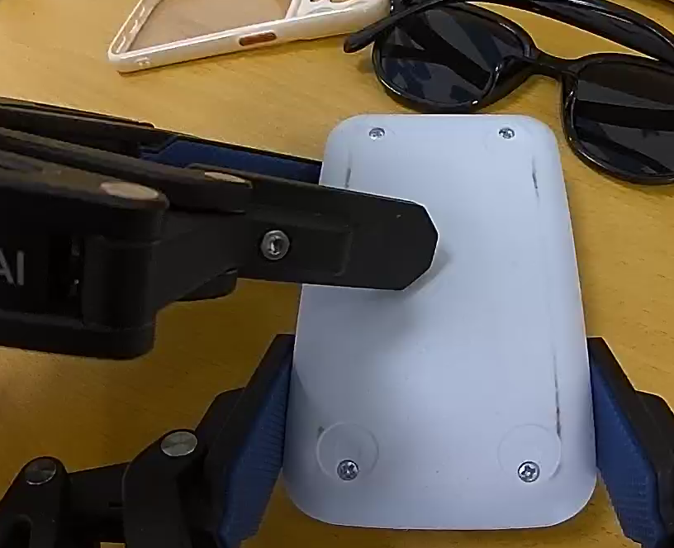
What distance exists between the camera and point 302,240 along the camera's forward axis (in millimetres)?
86

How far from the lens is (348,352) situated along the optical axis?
11.0cm

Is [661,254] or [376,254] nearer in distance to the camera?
[376,254]

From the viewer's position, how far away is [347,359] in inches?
4.29

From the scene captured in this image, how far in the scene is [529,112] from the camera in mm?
155

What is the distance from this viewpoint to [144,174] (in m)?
0.07

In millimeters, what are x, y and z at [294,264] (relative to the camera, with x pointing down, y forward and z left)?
(-2, 88, 7)

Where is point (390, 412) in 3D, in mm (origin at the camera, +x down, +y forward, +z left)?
(29, 102, -10)

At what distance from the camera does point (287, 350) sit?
11.4 centimetres

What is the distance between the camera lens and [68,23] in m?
0.28

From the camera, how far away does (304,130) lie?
0.17 m

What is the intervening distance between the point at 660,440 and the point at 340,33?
187mm

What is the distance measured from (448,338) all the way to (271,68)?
14.3 centimetres

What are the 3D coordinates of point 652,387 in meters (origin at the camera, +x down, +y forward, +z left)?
(0.032, 0.109, -0.078)

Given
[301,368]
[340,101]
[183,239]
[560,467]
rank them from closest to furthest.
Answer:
1. [183,239]
2. [560,467]
3. [301,368]
4. [340,101]

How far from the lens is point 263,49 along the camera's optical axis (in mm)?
205

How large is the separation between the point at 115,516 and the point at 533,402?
0.265 ft

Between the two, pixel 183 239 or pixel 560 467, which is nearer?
pixel 183 239

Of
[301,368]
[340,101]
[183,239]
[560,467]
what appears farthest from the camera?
[340,101]

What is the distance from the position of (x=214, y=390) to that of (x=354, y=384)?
53 millimetres

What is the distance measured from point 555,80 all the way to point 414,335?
11.3 centimetres

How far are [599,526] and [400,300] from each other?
0.241ft

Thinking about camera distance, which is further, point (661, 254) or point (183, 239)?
point (661, 254)
